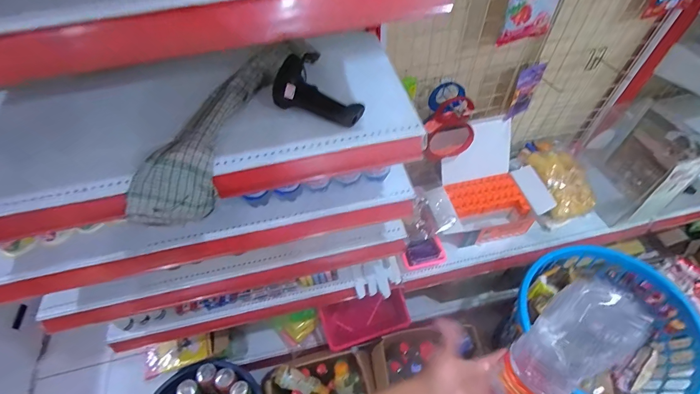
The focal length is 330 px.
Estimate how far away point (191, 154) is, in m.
0.526
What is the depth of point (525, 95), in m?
1.008
